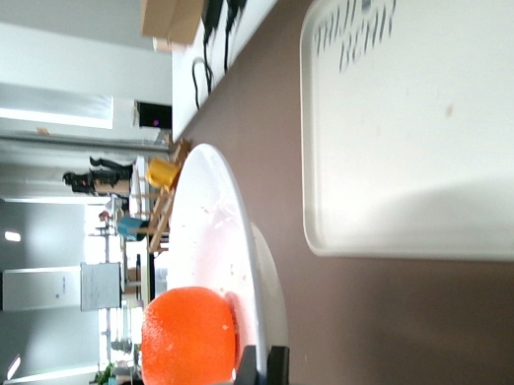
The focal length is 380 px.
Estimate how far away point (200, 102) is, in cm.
91.8
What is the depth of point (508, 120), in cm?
21.5
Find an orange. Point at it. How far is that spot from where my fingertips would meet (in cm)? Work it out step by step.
Where the fingertips would meet: at (268, 369), depth ≈ 16.4 cm
Orange: at (188, 333), depth ≈ 21.9 cm
Ahead = object depth - fingertip depth = 21.9 - 16.4 = 5.5 cm
Right of the fingertips ≈ -4.9 cm
Down from the fingertips ≈ -0.1 cm
Distance = sqrt(ahead^2 + right^2 + down^2) = sqrt(5.5^2 + (-4.9)^2 + (-0.1)^2) = 7.4 cm
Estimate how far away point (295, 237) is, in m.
0.465
